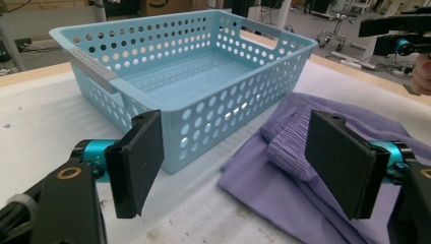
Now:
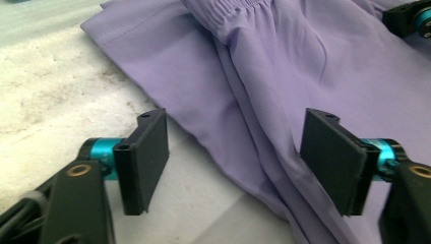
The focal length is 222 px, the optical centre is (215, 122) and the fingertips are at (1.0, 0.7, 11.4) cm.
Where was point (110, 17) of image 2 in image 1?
[231, 175]
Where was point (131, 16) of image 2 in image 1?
[241, 171]
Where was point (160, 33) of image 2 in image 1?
[261, 177]
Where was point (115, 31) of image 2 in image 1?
[237, 182]
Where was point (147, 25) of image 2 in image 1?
[252, 175]
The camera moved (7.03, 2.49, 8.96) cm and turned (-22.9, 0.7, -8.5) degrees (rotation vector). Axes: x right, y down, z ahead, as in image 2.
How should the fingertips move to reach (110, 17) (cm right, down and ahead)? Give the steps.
In image 1: (231, 175)
Lens distortion: small
Corrected for the turn = (231, 175) rotated by (22.9, -0.7, 8.5) degrees = (227, 87)
Parallax in x = 227 - 110 = 117 px
Pixels from centre = 227 - 215 = 12 px
Depth = (focal length * move right - pixels from centre * move ahead) / parallax = (222 * 7.03 - 12 * 8.96) / 117 = (1560.66 - 107.52) / 117 = 1453.14 / 117 = 12.4 cm
Right of the camera = (x - centre x) * depth / focal length = (110 - 215) * 12.4 / 222 = -5.9 cm
Down from the camera = (y - centre y) * depth / focal length = (17 - 122) * 12.4 / 222 = -5.9 cm
Offset = (right, down, depth) - fingertips = (-5.9, -5.9, 12.4) - (1.0, 0.7, 11.4) = (-6.9, -6.6, 1.0) cm
Between the fingers? no
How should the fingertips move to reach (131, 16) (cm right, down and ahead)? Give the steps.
In image 1: (241, 171)
Lens distortion: small
Corrected for the turn = (241, 171) rotated by (22.9, -0.7, 8.5) degrees = (237, 84)
Parallax in x = 237 - 131 = 106 px
Pixels from centre = 237 - 215 = 22 px
Depth = (focal length * move right - pixels from centre * move ahead) / parallax = (222 * 7.03 - 22 * 8.96) / 106 = (1560.66 - 197.12) / 106 = 1363.54 / 106 = 12.9 cm
Right of the camera = (x - centre x) * depth / focal length = (131 - 215) * 12.9 / 222 = -4.9 cm
Down from the camera = (y - centre y) * depth / focal length = (16 - 122) * 12.9 / 222 = -6.2 cm
Offset = (right, down, depth) - fingertips = (-4.9, -6.2, 12.9) - (1.0, 0.7, 11.4) = (-5.9, -6.9, 1.5) cm
Between the fingers? no
